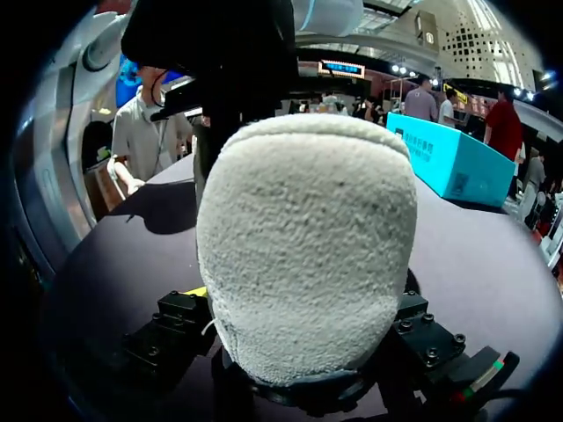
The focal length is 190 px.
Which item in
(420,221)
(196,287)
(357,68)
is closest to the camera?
(196,287)

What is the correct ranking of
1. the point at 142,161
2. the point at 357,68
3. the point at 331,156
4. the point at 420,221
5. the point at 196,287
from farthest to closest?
the point at 357,68
the point at 142,161
the point at 420,221
the point at 196,287
the point at 331,156

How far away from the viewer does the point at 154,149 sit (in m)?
0.73

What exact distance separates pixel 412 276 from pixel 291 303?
0.492 ft

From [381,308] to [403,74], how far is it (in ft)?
22.74

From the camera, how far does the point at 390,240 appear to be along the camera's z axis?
48 millimetres

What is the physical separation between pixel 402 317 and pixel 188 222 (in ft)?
0.76

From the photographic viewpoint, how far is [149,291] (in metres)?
0.12

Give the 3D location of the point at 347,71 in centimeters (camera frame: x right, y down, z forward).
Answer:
(171.4, -467.1, 446.6)

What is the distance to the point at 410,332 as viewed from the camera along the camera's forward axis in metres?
0.05

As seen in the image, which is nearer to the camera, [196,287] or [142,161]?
[196,287]

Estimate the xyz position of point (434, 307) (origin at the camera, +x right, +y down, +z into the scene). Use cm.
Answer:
(12.0, 7.8, 11.1)

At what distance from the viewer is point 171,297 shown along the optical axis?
0.234ft

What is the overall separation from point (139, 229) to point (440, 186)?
520 mm

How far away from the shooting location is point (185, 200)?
25.4cm

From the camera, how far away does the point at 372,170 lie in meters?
0.05

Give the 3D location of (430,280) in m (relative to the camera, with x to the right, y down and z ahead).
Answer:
(0.132, 0.062, 0.136)

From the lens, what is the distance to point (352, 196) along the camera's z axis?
0.149 ft

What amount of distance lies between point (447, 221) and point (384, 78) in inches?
256.88

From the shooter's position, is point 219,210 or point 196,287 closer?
point 219,210

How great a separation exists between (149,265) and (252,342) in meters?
0.16

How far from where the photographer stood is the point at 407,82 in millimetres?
3793
